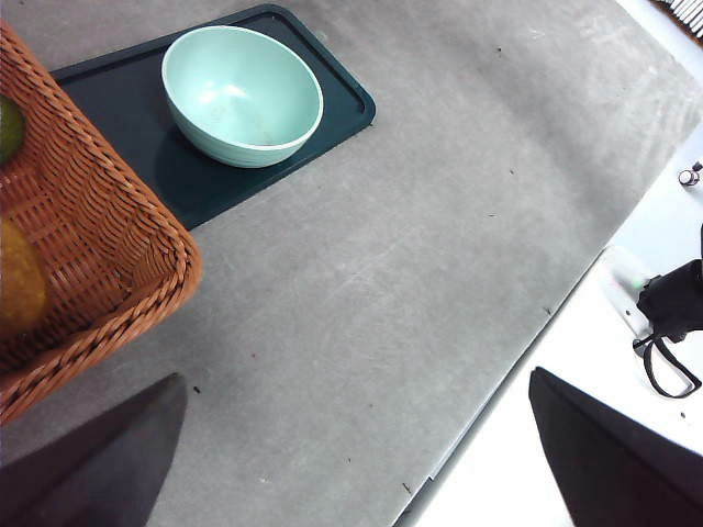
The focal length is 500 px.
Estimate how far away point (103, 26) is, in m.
0.43
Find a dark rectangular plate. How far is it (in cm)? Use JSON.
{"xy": [331, 110], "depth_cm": 48.2}
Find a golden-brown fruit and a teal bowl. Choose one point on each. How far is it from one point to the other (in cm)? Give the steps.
Golden-brown fruit: at (17, 290), depth: about 26.8 cm
Teal bowl: at (243, 92), depth: about 43.5 cm
Difference across the image: about 18.3 cm
Depth difference = 43.5 - 26.8 = 16.7 cm
Distance = sqrt(difference across the image^2 + depth difference^2) = sqrt(18.3^2 + 16.7^2) = 24.8 cm
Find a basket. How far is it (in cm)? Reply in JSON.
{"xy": [89, 253], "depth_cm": 33.5}
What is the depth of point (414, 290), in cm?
42.6
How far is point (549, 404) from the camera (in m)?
0.11
